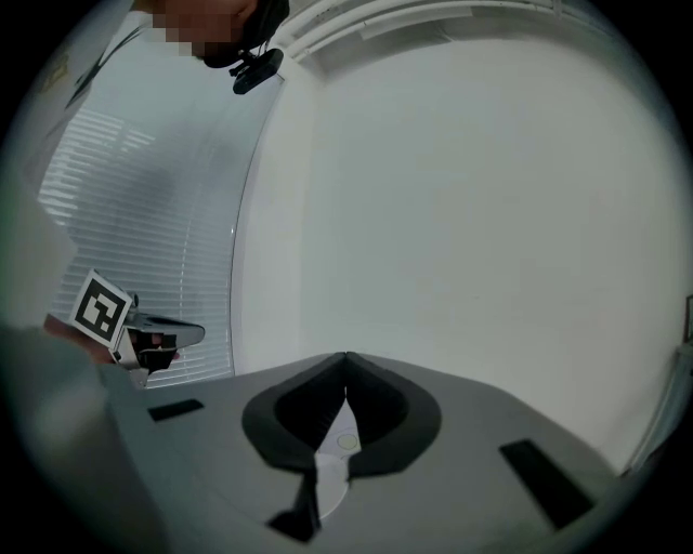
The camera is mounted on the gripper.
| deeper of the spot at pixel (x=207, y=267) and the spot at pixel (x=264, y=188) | The spot at pixel (x=264, y=188) |
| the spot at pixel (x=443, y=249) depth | 42.5 centimetres |
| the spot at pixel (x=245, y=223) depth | 51.2 centimetres |
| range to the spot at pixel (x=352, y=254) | 58.3 centimetres |
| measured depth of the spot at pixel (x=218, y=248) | 44.4 centimetres |
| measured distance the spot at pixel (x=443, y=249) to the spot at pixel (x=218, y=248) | 69.2 centimetres |
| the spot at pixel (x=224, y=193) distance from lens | 45.2 centimetres |
